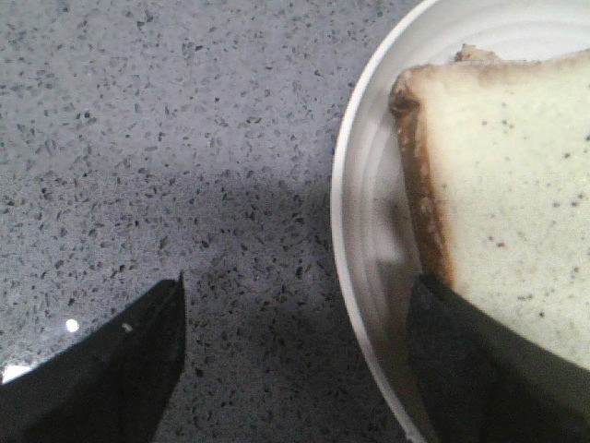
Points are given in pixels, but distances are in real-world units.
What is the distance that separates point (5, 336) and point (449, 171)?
138mm

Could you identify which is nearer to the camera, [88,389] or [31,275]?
[88,389]

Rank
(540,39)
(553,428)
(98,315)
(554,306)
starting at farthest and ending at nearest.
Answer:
(540,39), (98,315), (554,306), (553,428)

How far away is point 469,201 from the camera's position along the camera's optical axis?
121mm

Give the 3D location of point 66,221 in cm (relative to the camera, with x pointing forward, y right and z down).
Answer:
(14.6, -7.4, 0.6)

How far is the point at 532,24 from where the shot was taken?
0.178 m

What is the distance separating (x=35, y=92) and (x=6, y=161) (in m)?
0.026

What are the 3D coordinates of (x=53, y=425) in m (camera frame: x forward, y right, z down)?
(0.062, -0.033, 0.030)

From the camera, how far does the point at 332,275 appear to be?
0.504 ft

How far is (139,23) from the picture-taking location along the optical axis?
16.7 centimetres

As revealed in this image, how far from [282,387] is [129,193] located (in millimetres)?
80

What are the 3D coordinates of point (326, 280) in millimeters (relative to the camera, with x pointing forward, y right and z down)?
(153, 10, 27)

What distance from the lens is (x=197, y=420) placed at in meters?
0.137

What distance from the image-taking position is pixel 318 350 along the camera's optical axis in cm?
14.7

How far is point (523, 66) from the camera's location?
12.9 centimetres

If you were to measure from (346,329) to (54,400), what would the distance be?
10.1 cm

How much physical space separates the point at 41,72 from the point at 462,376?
0.159 m

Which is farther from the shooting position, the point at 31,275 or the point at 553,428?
the point at 31,275

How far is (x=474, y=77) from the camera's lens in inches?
5.04

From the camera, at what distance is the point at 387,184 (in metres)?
0.161

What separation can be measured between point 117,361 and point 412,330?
6.8 cm

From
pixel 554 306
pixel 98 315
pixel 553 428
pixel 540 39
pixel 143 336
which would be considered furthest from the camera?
pixel 540 39

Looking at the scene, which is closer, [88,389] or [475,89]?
[88,389]
